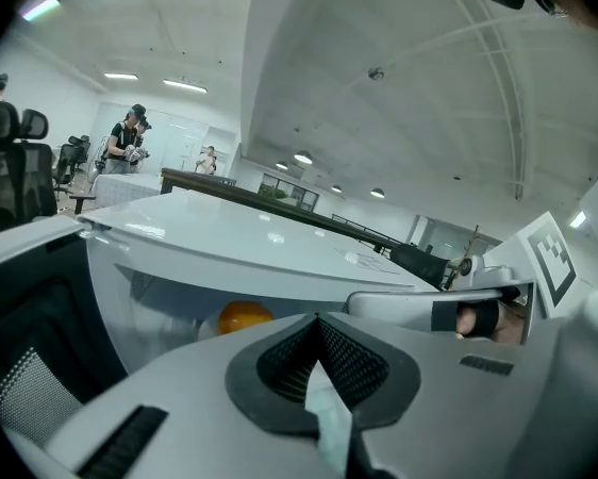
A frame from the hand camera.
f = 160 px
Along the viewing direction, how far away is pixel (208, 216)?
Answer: around 176 millimetres
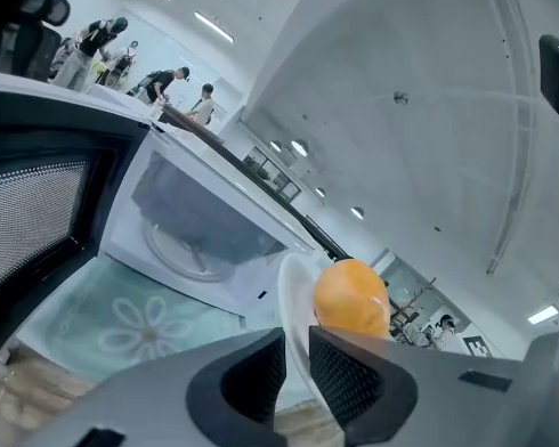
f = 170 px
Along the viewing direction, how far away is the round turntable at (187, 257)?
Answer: around 359 millimetres
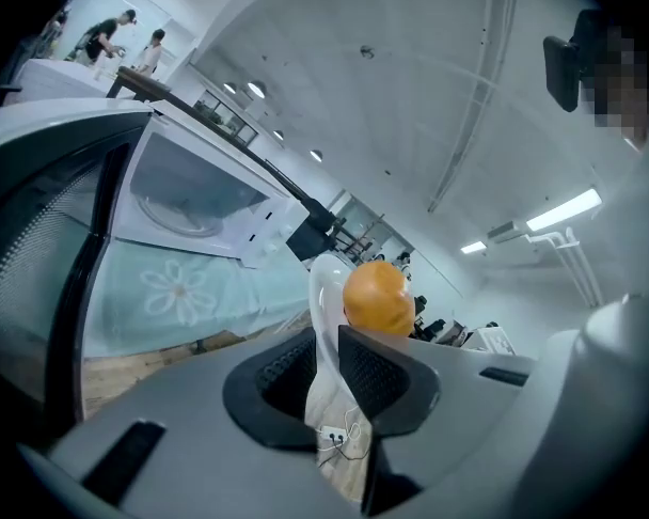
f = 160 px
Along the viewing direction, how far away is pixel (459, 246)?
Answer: around 4112 millimetres
